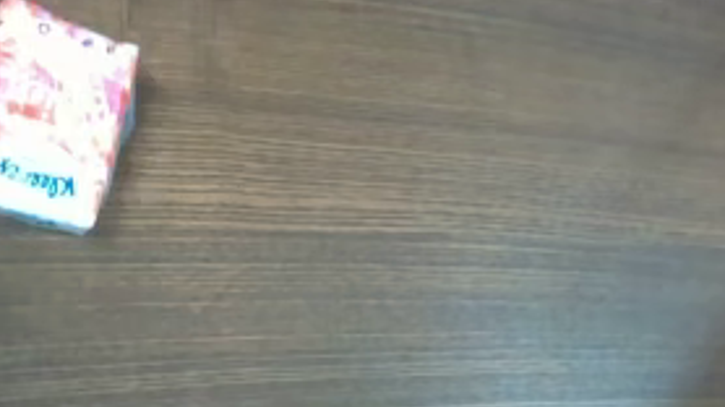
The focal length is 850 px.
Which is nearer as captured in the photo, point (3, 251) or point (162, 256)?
point (3, 251)

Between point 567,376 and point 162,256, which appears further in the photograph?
point 567,376

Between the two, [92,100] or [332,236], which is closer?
[92,100]

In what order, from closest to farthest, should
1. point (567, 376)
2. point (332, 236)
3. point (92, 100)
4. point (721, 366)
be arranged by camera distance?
1. point (92, 100)
2. point (332, 236)
3. point (567, 376)
4. point (721, 366)

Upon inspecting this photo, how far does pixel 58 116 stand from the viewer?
0.31 meters

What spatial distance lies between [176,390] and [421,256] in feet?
0.42

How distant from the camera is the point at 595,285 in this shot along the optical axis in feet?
1.42

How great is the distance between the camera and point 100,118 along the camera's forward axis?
31.3cm

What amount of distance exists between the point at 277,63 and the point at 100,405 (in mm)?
166

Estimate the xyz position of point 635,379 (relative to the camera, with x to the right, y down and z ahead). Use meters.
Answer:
(0.139, 0.090, 0.430)

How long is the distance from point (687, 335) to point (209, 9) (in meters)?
0.29

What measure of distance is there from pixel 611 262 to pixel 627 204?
0.03 metres

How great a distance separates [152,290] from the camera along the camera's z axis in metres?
0.34

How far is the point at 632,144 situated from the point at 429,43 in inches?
5.05

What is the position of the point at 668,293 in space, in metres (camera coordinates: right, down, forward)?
(0.162, 0.048, 0.451)

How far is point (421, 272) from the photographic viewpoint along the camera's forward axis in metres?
0.39

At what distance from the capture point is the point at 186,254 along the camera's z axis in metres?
0.34

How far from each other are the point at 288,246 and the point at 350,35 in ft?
0.35

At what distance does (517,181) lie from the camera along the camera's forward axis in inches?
16.73

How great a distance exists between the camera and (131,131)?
0.35m

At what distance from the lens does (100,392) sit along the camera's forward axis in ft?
1.04

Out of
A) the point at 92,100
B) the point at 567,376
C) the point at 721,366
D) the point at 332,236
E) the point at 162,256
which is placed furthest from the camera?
the point at 721,366

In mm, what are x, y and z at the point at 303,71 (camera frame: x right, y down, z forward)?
(-27, -58, 387)
